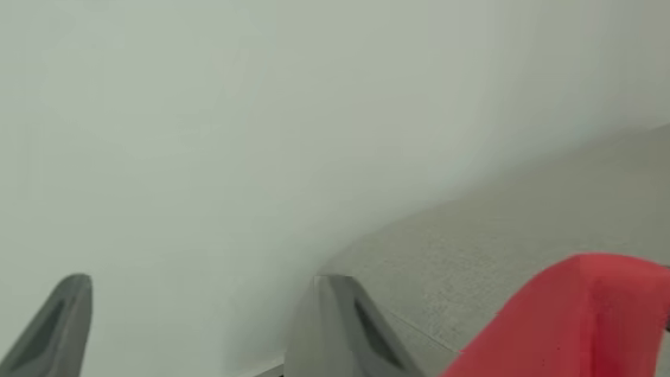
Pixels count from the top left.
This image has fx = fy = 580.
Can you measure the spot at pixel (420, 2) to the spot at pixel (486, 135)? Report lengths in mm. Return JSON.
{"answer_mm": 291}
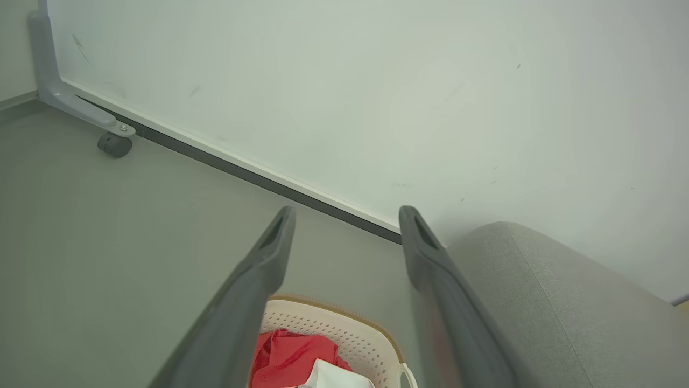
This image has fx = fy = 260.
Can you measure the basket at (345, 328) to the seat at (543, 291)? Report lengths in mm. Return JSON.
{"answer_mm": 391}
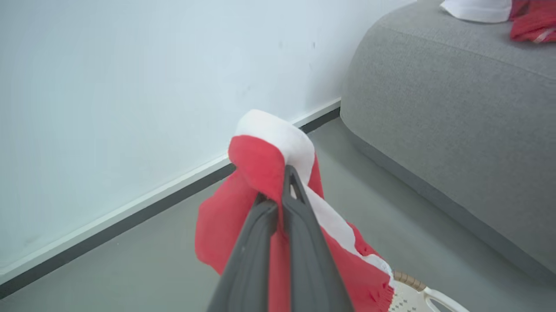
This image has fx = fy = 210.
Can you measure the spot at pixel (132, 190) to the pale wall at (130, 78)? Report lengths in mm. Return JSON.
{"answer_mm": 229}
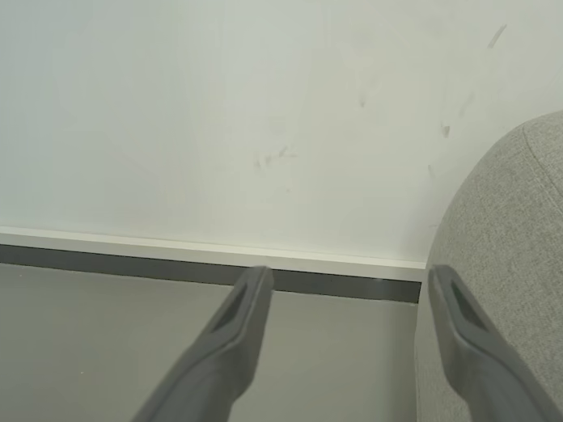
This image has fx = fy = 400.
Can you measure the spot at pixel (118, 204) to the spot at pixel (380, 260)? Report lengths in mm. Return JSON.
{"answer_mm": 339}
